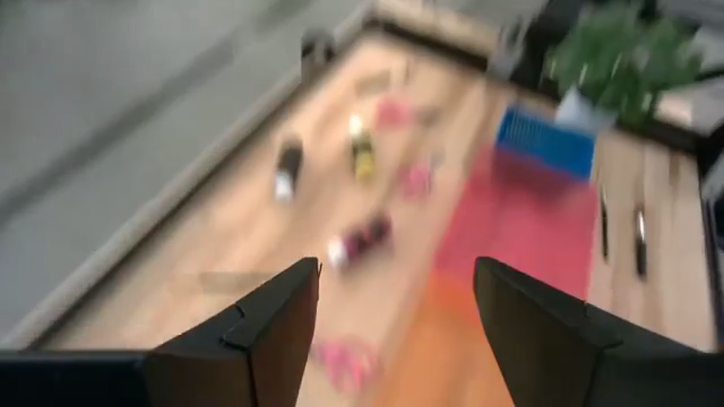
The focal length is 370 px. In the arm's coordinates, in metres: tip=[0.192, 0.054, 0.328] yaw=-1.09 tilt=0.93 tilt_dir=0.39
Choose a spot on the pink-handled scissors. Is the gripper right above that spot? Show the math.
Pink-handled scissors: pixel (345, 355)
Where the gripper would land: (336, 396)
Offset right in the image ≈ 0.009 m
Offset up in the image ≈ 0.044 m
Image right, in the arm's axes = (cos(yaw), sin(yaw)) = (cos(-1.09), sin(-1.09)) = (0.462, -0.887)
Image up, in the arm's axes = (-sin(yaw), cos(yaw)) = (0.887, 0.462)
Move = offset right × image right + offset up × image up = 0.009 × (0.462, -0.887) + 0.044 × (0.887, 0.462) = (0.043, 0.012) m
Target = tip + move = (0.192, 0.054) + (0.043, 0.012) = (0.235, 0.066) m
Distance to move = √(0.043² + 0.012²) = 0.045 m
Lined up (within 0.02 m)? 0.045 ≥ 0.02, so no
